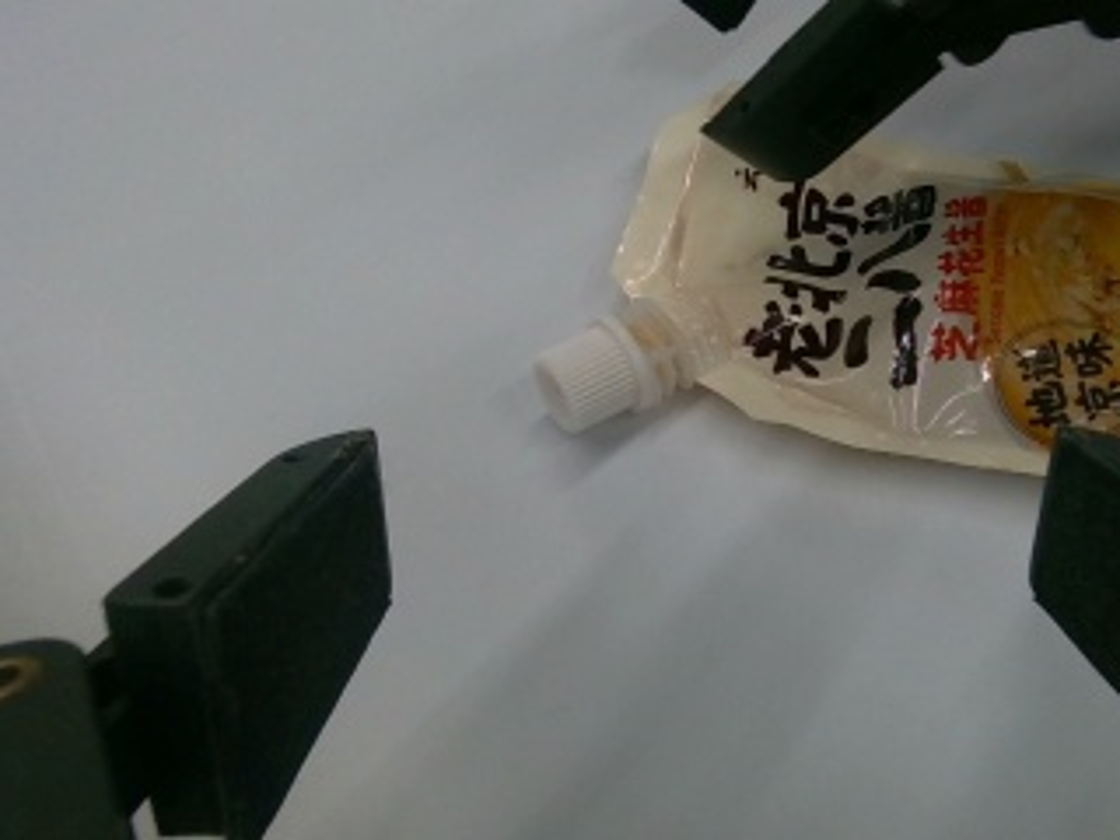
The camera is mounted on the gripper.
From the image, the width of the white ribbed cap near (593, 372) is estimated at 21 mm.
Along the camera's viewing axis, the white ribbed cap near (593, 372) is 146 mm out.
